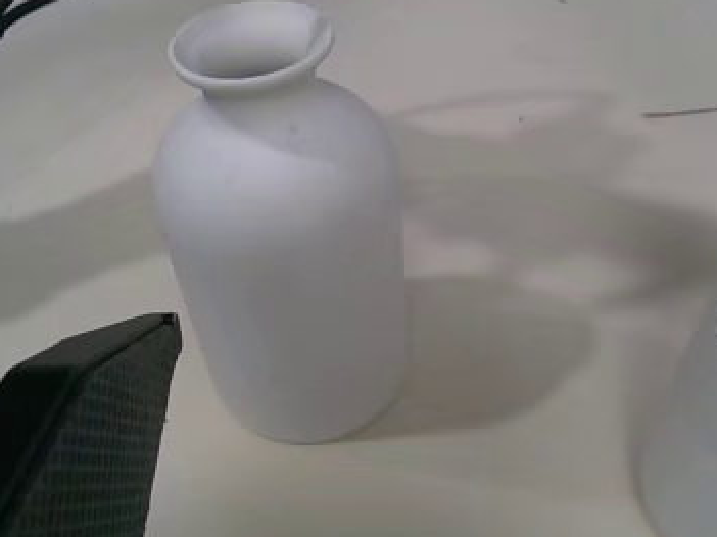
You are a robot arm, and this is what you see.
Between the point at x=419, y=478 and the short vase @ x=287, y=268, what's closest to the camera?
The short vase @ x=287, y=268.
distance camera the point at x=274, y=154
22.1 cm.
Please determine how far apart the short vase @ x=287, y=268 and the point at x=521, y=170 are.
19.9 cm.
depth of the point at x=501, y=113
43.5 cm.
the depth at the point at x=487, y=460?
28.4 cm.
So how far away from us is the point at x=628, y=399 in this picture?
29.7 cm.
